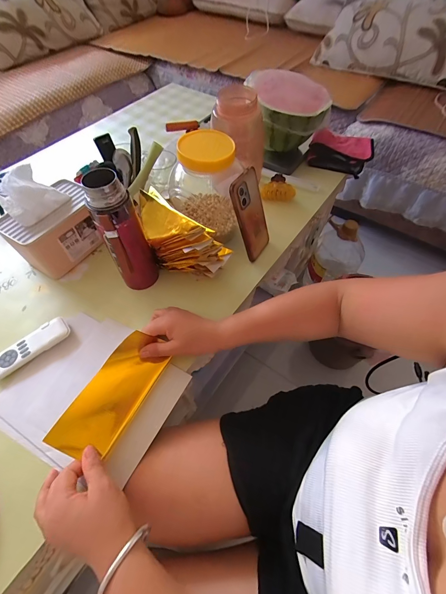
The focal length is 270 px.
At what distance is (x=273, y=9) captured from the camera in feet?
4.675

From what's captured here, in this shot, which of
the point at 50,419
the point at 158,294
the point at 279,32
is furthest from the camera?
the point at 279,32

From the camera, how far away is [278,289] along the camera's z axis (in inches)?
34.47

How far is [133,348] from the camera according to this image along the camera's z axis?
16.46 inches

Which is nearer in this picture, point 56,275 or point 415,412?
point 415,412

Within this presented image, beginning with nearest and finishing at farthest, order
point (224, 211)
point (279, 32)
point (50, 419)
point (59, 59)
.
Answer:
point (50, 419)
point (224, 211)
point (59, 59)
point (279, 32)

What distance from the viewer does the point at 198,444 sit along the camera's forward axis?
396mm

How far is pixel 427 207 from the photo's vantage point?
102.8 cm

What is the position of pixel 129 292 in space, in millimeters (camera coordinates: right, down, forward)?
(-178, -8, 520)

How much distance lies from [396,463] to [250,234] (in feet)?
1.297

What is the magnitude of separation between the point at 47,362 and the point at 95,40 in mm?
1783

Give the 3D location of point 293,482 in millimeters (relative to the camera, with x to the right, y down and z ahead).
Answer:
(97, 256, 380)

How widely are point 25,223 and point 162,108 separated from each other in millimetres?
628

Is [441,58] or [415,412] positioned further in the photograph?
[441,58]

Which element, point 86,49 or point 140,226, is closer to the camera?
point 140,226

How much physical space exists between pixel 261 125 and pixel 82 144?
65.3 cm

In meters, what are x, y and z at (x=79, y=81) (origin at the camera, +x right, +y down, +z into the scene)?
(-0.606, -0.913, 1.160)

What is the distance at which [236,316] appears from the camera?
1.384ft

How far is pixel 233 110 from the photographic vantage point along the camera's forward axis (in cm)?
51.4

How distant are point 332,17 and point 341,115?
87.4 cm

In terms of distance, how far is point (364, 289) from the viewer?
376mm

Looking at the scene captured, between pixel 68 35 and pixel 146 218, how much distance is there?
5.109ft

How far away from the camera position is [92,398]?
384 millimetres
